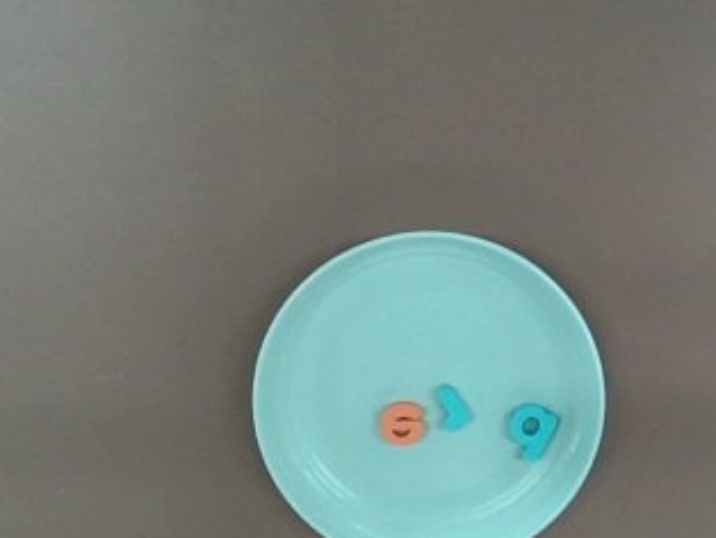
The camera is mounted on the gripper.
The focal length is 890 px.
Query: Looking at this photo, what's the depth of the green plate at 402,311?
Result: From the viewpoint of this photo, the green plate at 402,311 is 51.0 cm away.
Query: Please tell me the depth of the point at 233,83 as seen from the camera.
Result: The distance from the camera to the point at 233,83 is 50.7 cm.
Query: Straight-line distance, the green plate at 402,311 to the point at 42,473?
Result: The 3D distance between the green plate at 402,311 and the point at 42,473 comes to 24.3 cm.
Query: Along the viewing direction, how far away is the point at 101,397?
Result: The z-distance from the camera to the point at 101,397 is 54.5 cm.
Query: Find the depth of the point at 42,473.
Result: The range from the camera to the point at 42,473 is 55.7 cm.
